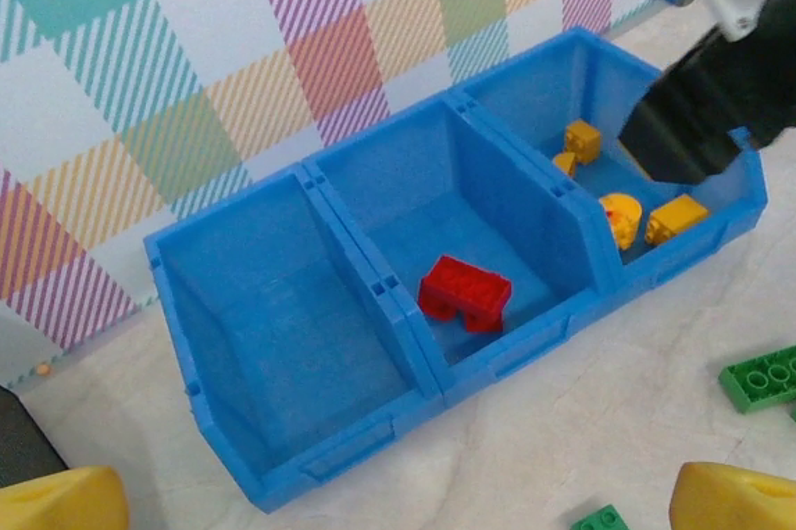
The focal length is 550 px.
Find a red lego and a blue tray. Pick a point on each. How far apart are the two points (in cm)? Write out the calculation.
Red lego: pixel (457, 286), depth ≈ 44.4 cm
Blue tray: pixel (311, 357), depth ≈ 49.2 cm
Gap across the image ≈ 14.1 cm
Depth gap = 49.2 - 44.4 = 4.8 cm
Distance = sqrt(gap across the image^2 + depth gap^2) = sqrt(14.1^2 + 4.8^2) = 14.9 cm
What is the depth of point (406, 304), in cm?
37.1
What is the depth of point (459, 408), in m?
0.438
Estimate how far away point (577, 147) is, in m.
0.557
